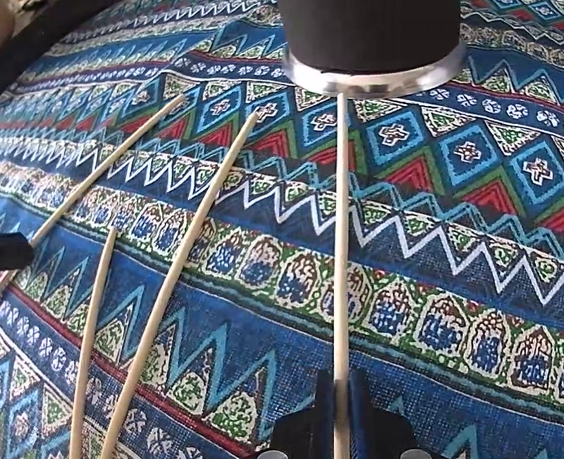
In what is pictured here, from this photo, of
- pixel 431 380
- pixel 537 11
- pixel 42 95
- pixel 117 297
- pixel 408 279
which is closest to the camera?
pixel 431 380

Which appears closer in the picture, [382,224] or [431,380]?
[431,380]

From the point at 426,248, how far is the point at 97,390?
14.9cm

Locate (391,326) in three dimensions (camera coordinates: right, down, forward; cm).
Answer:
(3.8, 3.4, 13.3)

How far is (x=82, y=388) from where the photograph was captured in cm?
14.9

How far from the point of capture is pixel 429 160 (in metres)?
0.17

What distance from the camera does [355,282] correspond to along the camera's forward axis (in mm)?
147

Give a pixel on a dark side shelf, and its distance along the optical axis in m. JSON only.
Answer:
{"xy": [62, 3], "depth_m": 0.476}

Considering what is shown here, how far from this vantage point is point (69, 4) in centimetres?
48.5

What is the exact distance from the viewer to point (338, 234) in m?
0.16

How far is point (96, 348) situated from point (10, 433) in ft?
0.25

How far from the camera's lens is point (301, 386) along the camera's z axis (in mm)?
129

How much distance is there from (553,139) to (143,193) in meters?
0.22

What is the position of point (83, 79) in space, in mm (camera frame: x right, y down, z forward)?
(-209, -161, 358)

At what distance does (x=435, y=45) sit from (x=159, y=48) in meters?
0.25

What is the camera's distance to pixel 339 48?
200 mm

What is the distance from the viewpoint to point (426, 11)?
17.5 cm

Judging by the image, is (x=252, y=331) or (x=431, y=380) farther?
(x=252, y=331)
